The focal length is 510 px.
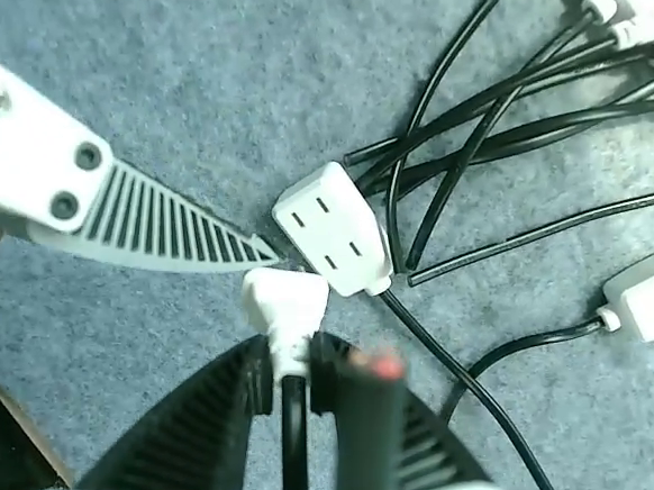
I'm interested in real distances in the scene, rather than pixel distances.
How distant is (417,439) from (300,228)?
0.115 m

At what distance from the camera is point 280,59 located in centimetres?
20.0

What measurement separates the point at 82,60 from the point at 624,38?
200mm

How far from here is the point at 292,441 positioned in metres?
0.113

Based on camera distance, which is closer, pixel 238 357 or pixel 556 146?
pixel 238 357

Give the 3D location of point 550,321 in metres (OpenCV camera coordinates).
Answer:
(0.103, 0.035, 0.234)

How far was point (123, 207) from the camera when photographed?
0.115m

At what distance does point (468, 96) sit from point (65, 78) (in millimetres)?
158

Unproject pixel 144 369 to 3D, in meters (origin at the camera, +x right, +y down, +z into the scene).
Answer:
(-0.081, 0.055, 0.224)

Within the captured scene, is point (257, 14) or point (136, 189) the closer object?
point (136, 189)

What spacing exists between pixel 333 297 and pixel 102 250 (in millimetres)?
124

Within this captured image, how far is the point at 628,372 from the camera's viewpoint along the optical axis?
0.799 ft

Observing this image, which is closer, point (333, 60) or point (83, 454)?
point (333, 60)

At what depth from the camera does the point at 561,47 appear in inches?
7.63

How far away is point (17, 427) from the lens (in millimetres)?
224

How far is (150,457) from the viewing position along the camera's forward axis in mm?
84

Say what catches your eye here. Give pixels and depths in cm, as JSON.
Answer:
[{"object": "glossy white socket block", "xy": [332, 228], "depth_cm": 19.3}, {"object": "small white two-prong plug", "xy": [285, 302], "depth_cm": 13.3}]

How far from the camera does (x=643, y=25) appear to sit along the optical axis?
0.599 ft
